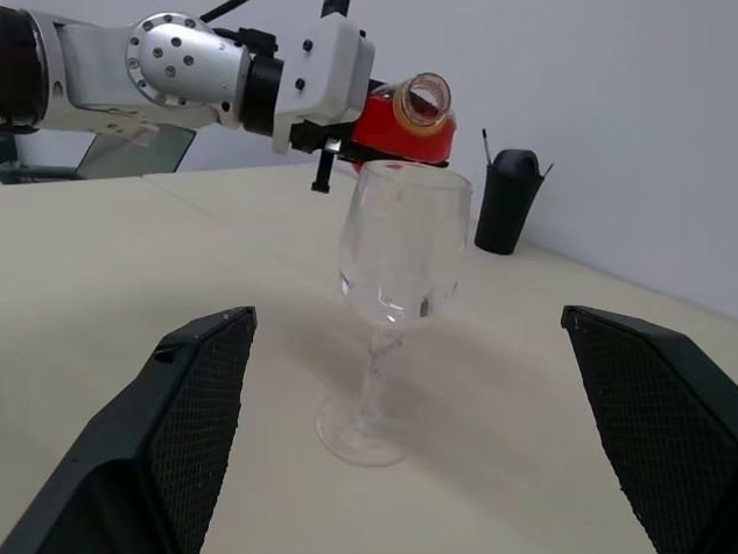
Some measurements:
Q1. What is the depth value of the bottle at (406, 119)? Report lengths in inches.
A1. The bottle at (406, 119) appears at a camera distance of 10.9 in.

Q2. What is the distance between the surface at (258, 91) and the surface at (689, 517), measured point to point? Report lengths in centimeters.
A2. The 3D distance between the surface at (258, 91) and the surface at (689, 517) comes to 27.1 cm.

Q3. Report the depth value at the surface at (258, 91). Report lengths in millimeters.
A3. The surface at (258, 91) is at a depth of 267 mm.

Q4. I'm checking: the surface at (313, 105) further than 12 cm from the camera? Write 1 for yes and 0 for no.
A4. 1

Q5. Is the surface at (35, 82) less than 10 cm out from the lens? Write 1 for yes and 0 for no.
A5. 0

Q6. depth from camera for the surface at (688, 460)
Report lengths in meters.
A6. Along the camera's viewing axis, the surface at (688, 460) is 0.066 m out.

